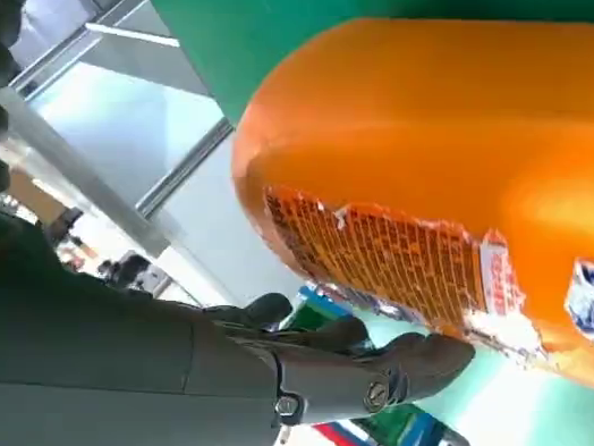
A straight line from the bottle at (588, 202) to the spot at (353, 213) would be 2 in long.
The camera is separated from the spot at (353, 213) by 4 in.
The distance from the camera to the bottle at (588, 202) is 3 in.
